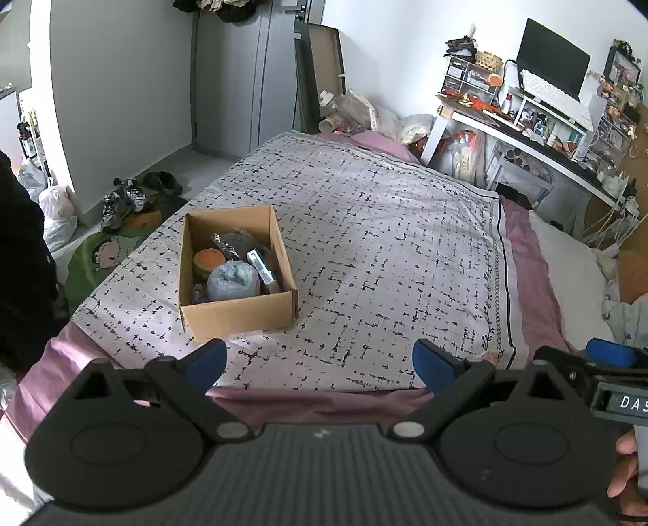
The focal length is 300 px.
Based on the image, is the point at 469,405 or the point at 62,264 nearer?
the point at 469,405

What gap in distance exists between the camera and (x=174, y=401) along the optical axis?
67mm

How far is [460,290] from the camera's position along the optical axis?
0.55 meters

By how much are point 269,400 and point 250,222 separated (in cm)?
30.3

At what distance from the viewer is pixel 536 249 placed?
65.9cm

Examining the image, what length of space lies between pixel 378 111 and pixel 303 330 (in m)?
1.04

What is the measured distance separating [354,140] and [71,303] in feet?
4.09

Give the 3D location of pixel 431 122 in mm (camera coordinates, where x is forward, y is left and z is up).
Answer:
(1083, -461, 611)

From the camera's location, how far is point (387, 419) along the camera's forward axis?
0.34 metres

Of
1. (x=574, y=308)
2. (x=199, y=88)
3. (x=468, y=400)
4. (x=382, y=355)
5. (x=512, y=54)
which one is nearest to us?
(x=468, y=400)

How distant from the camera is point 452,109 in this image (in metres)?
0.80

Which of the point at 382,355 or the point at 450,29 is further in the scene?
the point at 450,29

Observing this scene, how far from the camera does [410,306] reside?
0.50 m

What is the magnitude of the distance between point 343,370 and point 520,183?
1.38m

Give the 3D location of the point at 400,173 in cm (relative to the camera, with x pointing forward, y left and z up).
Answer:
(85.5, -24.1, 28.9)

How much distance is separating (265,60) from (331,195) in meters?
1.12

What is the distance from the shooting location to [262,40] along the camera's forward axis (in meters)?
1.21

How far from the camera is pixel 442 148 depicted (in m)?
1.10

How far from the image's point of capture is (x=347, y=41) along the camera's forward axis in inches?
43.60

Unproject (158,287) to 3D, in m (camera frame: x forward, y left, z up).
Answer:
(0.464, 0.277, -0.030)

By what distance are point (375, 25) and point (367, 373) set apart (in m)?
1.40

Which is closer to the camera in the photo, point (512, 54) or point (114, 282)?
point (114, 282)

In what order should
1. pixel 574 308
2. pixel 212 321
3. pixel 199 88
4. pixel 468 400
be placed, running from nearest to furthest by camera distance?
pixel 468 400 < pixel 212 321 < pixel 574 308 < pixel 199 88
